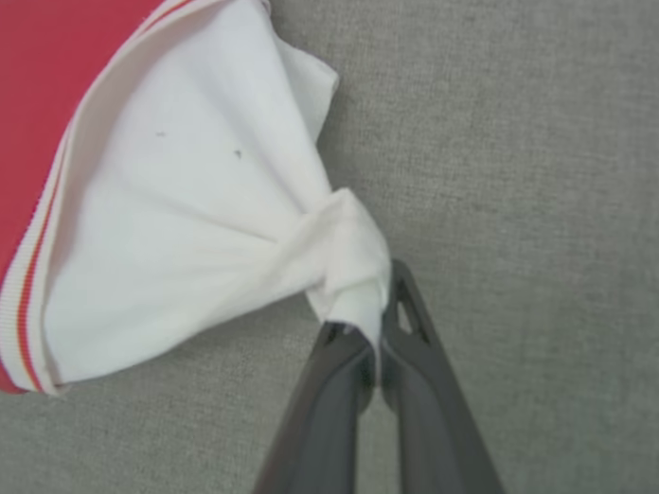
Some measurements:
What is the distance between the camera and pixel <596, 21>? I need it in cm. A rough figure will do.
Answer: ~15cm
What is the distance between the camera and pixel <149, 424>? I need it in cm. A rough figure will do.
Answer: ~17cm
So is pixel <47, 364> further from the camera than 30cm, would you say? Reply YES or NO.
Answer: NO
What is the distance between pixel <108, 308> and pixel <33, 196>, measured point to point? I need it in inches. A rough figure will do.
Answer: ~2in
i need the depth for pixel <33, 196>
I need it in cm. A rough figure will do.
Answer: ~17cm
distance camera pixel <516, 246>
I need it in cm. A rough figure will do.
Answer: ~15cm
